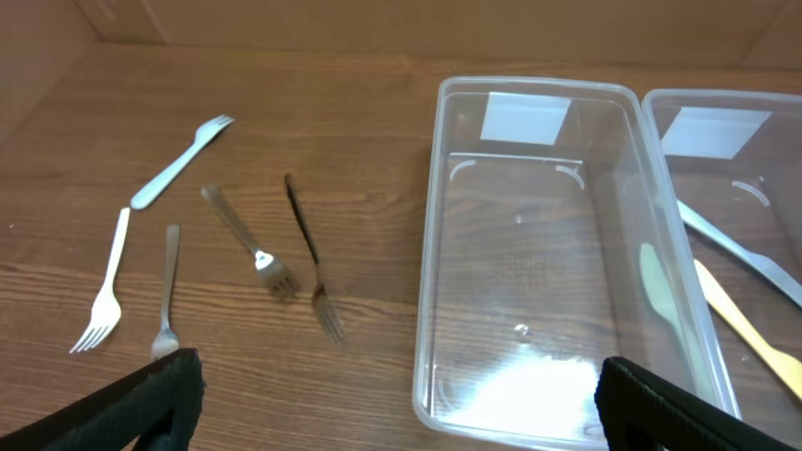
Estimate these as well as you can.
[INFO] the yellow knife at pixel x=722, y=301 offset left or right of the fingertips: 28.8 centimeters to the right
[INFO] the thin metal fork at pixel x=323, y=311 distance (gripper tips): 29.2 centimeters
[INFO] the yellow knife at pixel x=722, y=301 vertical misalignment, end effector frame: 14.7 centimeters down
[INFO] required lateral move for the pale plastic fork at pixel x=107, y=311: left
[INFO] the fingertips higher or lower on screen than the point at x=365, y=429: higher
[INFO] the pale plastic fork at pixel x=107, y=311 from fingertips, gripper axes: 27.6 centimeters to the left, 16.5 centimeters down, 23.3 centimeters forward
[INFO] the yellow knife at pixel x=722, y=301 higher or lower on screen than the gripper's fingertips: higher
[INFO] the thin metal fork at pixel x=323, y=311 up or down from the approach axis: down
